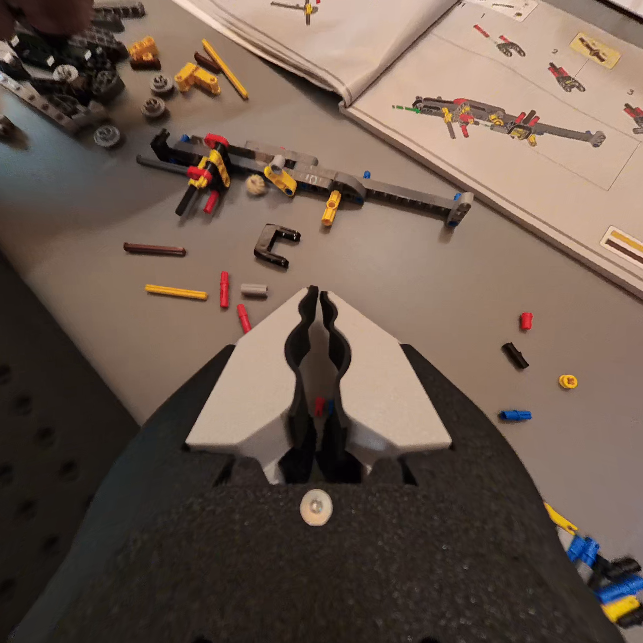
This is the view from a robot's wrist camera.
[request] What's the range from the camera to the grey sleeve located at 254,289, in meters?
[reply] 0.168
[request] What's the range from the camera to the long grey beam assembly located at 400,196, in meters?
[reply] 0.182
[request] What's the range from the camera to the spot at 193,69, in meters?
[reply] 0.211
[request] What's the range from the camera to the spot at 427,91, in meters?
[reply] 0.207
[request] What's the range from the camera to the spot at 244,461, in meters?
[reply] 0.060
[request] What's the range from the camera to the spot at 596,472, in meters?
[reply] 0.146
